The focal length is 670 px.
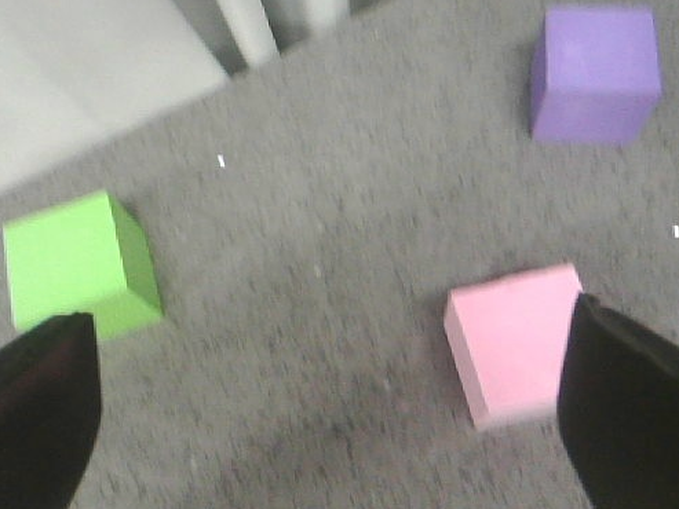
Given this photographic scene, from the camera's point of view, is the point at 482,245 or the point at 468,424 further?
the point at 482,245

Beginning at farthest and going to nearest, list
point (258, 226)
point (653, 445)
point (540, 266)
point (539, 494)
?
1. point (258, 226)
2. point (540, 266)
3. point (539, 494)
4. point (653, 445)

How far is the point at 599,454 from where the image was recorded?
0.307 feet

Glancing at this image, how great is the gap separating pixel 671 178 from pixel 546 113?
8.7 centimetres

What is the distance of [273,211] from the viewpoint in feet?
1.392

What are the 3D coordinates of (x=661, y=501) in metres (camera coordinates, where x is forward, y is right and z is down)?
(0.081, 0.037, 0.028)

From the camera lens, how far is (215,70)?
1.509 feet

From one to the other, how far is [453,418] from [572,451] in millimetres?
278

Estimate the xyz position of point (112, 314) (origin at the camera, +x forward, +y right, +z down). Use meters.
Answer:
(0.373, -0.125, 0.033)

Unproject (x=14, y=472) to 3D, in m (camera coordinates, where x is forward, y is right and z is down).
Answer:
(0.078, -0.036, 0.024)

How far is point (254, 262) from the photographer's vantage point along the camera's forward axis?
0.413 m

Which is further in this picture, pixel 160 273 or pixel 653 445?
pixel 160 273

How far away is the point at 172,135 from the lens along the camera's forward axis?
1.478 ft

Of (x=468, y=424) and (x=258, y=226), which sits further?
(x=258, y=226)

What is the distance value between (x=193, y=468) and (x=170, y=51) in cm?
25.1

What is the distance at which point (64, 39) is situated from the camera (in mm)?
379

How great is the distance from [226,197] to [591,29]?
24.0 cm

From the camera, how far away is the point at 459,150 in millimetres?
427

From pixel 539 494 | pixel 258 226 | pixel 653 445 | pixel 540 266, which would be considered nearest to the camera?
pixel 653 445

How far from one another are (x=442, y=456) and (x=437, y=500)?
2.1 cm

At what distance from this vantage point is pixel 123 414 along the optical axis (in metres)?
0.387

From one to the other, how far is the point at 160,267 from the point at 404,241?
0.151 metres

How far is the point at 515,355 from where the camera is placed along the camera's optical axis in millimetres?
321
